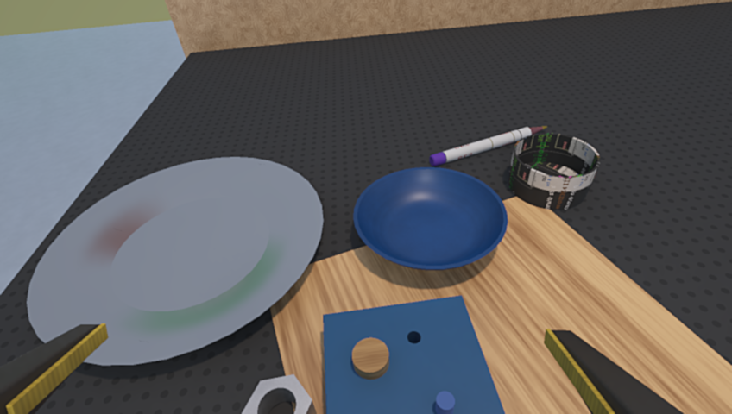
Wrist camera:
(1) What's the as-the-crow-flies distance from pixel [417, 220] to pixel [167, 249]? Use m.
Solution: 0.21 m
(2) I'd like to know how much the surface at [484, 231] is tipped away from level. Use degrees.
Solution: 40 degrees
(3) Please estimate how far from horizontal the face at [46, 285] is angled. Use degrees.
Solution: 17 degrees
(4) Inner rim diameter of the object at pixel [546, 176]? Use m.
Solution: 0.06 m
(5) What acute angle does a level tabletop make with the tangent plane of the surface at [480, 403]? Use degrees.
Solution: 0 degrees
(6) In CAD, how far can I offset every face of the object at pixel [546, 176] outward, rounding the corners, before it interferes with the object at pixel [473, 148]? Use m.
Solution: 0.04 m
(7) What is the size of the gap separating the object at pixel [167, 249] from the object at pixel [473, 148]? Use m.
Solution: 0.12 m
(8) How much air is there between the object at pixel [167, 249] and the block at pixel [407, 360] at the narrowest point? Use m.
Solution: 0.03 m
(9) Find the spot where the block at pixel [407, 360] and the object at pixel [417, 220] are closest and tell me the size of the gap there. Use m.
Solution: 0.02 m
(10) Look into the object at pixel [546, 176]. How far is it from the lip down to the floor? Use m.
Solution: 0.03 m
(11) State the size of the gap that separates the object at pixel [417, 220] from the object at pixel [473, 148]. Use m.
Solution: 0.04 m
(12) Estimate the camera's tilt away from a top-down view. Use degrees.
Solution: 49 degrees
